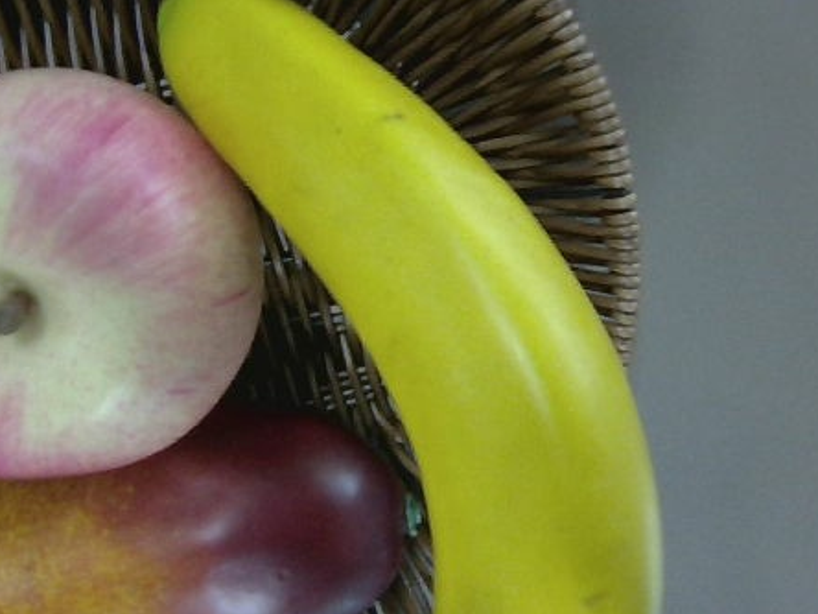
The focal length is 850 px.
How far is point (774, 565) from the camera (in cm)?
30.1
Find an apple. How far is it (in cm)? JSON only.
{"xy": [69, 266], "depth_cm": 16.1}
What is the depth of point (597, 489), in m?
0.136
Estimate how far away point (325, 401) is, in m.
0.240
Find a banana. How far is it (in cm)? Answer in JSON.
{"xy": [487, 340], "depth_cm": 13.7}
